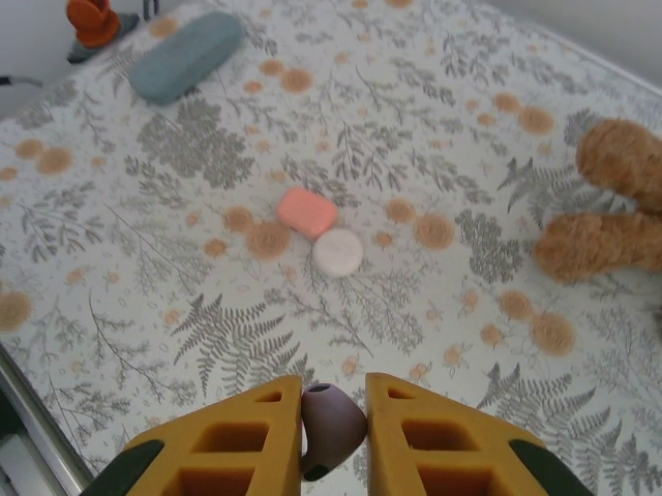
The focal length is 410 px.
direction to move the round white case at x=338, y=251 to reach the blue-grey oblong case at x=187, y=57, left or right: left
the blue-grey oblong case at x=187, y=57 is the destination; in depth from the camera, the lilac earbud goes farther
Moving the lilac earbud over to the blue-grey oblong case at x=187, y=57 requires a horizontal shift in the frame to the left.
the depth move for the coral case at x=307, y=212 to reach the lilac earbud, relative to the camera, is closer
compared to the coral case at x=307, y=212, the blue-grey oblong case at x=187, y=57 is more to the left in this shot.
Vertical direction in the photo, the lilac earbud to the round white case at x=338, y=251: up.
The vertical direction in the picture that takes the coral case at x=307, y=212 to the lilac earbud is down.
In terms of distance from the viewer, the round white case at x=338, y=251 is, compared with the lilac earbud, farther.
